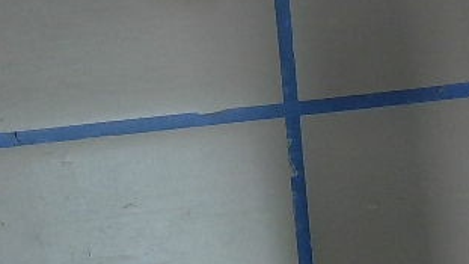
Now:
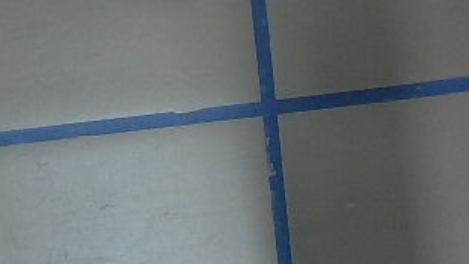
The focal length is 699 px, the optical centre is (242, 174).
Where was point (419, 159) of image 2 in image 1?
[441, 161]
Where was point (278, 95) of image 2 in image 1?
[300, 97]
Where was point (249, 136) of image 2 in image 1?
[271, 137]
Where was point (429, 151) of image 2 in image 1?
[450, 153]
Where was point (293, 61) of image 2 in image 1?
[316, 62]
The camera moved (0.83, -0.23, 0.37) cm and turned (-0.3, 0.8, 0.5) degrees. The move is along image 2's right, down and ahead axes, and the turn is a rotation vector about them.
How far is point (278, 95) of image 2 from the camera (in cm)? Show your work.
In image 1: (300, 97)
Lens distortion: small
Corrected for the turn = (300, 97) rotated by (0.3, -0.8, -0.5) degrees = (290, 93)
Parallax in x = 290 - 278 = 12 px
Pixels from centre = 290 - 242 = 48 px
Depth = (focal length × move right - pixels from centre × move ahead) / parallax = (699 × 0.83 - 48 × 0.37) / 12 = (580.17 - 17.76) / 12 = 562.41 / 12 = 46.9 cm
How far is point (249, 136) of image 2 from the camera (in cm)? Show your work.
In image 1: (271, 137)
Lens distortion: small
Corrected for the turn = (271, 137) rotated by (0.3, -0.8, -0.5) degrees = (261, 133)
Parallax in x = 261 - 249 = 12 px
Pixels from centre = 261 - 242 = 19 px
Depth = (focal length × move right - pixels from centre × move ahead) / parallax = (699 × 0.83 - 19 × 0.37) / 12 = (580.17 - 7.03) / 12 = 573.14 / 12 = 47.8 cm
